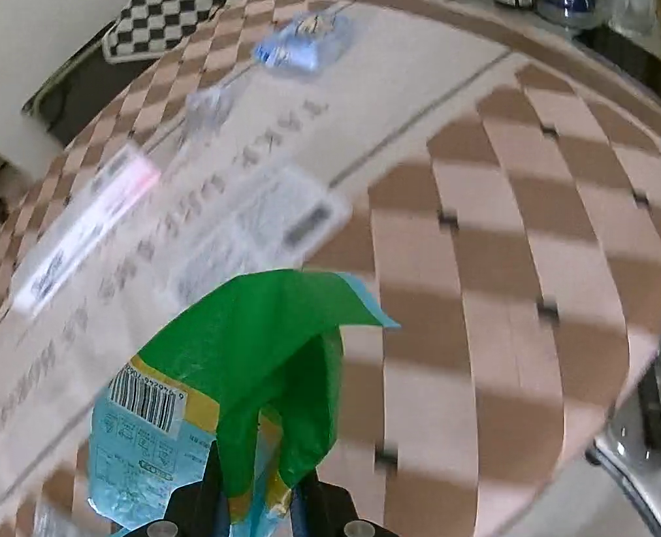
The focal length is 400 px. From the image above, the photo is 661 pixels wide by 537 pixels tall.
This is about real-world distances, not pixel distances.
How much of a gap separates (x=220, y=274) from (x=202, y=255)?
27 millimetres

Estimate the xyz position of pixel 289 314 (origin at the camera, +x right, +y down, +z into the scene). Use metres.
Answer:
(-0.010, 0.011, 0.098)

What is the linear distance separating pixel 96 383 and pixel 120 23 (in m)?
0.990

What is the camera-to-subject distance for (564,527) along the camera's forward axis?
0.649 meters

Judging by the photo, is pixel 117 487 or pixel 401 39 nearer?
pixel 117 487

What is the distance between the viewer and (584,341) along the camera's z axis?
0.180 m

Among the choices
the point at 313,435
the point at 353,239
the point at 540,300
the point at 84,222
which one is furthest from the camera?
the point at 84,222

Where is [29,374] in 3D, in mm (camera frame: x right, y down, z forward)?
(-286, 90, 296)

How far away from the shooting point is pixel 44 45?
0.803 m

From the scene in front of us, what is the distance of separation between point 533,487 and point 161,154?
41.2 cm

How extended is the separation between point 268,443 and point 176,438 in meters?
0.033

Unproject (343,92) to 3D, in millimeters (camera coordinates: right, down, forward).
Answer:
(17, -155, 330)

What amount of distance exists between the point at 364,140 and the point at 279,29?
10.25 inches

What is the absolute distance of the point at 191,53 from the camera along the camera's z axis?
1.596 feet

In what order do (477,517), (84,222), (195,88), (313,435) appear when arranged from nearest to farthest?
(313,435) → (477,517) → (84,222) → (195,88)

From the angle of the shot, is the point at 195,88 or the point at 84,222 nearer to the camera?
the point at 84,222

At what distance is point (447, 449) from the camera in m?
0.175

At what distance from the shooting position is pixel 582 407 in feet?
0.548

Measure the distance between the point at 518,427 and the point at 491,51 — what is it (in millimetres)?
310

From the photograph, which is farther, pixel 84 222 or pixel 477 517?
pixel 84 222

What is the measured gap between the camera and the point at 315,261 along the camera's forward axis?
25.1 cm

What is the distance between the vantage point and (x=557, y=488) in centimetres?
70.1

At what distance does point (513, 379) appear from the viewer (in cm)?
18.3
